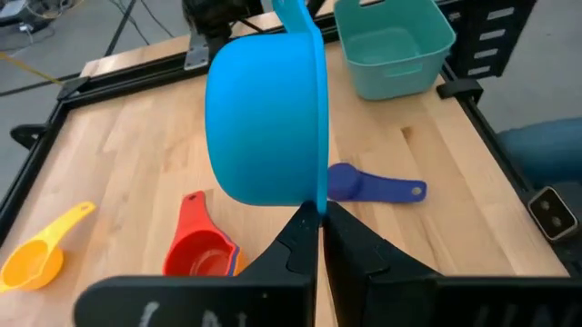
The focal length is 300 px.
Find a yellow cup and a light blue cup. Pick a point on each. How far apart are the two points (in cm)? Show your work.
Yellow cup: pixel (31, 268), depth ≈ 39.6 cm
Light blue cup: pixel (267, 135), depth ≈ 9.9 cm
Offset across the image ≈ 37.8 cm
Depth offset = 39.6 - 9.9 = 29.7 cm
Total distance = sqrt(offset across the image^2 + depth offset^2) = sqrt(37.8^2 + 29.7^2) = 48.1 cm
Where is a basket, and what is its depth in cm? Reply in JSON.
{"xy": [396, 34], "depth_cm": 52.9}
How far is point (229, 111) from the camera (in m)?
0.101
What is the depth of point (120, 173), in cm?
48.6
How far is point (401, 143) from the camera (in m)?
0.403
